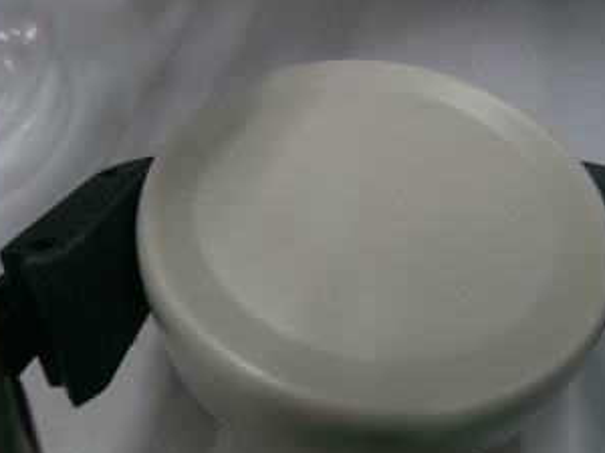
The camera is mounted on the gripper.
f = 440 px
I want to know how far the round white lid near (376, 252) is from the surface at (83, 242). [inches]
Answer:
1.9 in
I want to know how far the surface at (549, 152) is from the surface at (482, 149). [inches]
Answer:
0.5 in
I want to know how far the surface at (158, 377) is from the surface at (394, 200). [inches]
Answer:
2.6 in
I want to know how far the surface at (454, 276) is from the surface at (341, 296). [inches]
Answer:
0.7 in
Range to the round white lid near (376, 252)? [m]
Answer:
0.073 m
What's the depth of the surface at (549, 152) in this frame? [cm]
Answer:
8.2 cm
